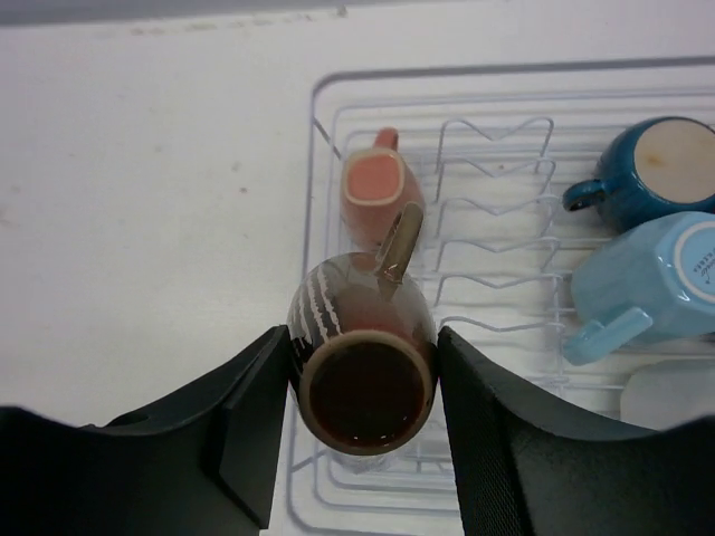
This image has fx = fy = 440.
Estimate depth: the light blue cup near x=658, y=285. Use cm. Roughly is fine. around 25 centimetres
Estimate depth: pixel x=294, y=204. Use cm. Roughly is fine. around 42 centimetres
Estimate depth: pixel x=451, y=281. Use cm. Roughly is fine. around 39 centimetres
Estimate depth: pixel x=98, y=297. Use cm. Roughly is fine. around 42 centimetres
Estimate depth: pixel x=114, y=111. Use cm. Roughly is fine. around 46 centimetres
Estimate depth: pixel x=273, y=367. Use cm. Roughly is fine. around 12 centimetres
